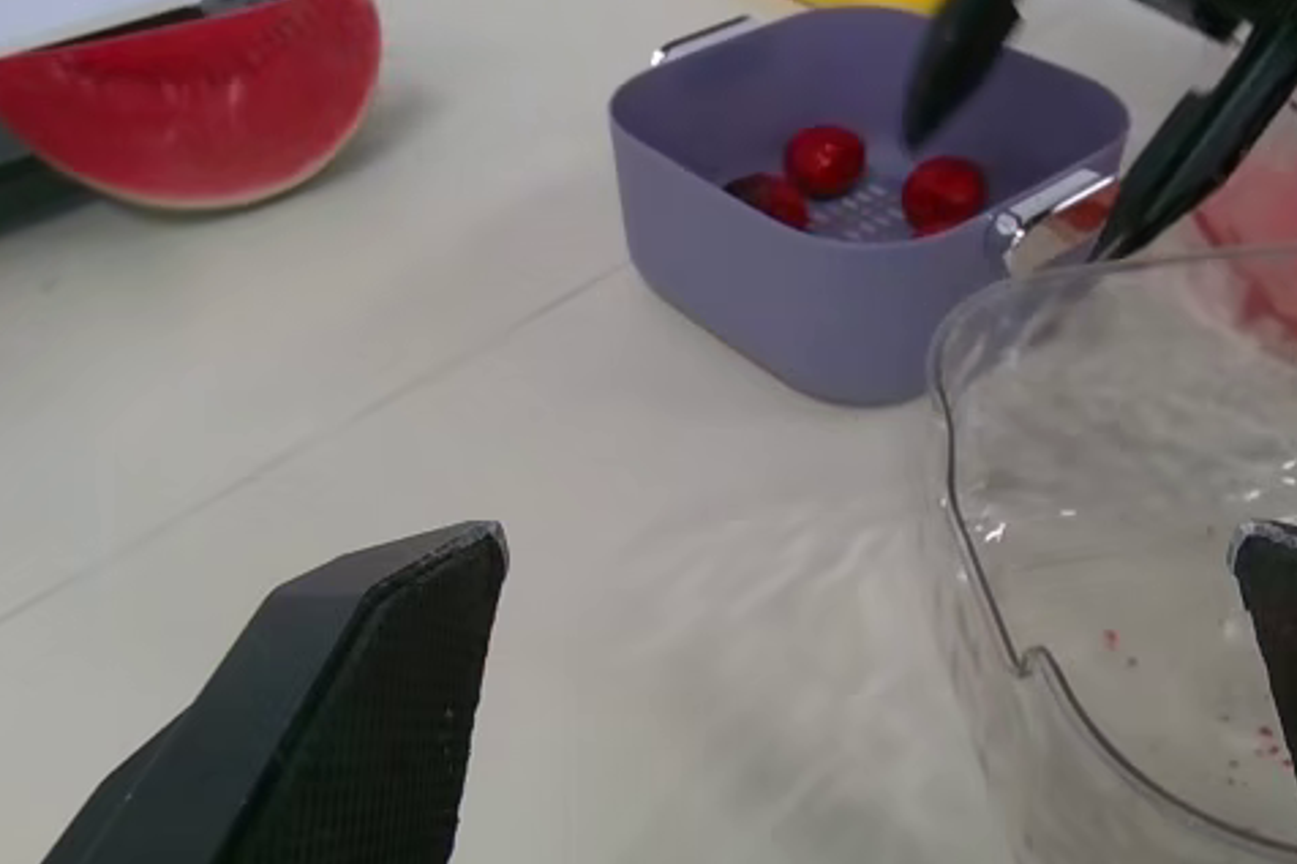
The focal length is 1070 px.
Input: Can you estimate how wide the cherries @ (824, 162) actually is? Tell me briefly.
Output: Approximately 0.032 m.
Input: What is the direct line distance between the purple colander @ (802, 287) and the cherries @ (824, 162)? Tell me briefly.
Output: 0.121 m
